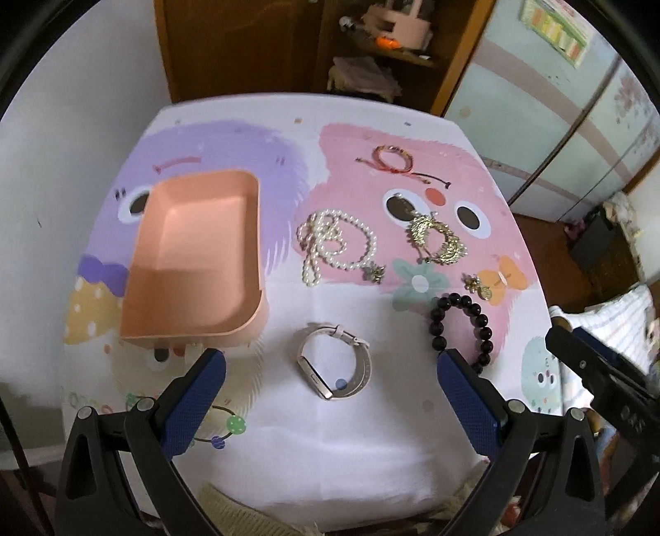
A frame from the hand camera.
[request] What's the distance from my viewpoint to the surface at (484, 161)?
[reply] 0.956 m or so.
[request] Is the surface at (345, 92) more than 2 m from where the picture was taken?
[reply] no
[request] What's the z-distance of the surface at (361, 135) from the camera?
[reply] 0.366 m.
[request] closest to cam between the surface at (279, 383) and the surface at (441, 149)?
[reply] The closer one is the surface at (279, 383).
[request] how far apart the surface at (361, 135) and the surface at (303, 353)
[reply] About 0.343 m, straight-line.
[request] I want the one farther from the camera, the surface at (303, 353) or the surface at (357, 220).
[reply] The surface at (357, 220), it's more distant.
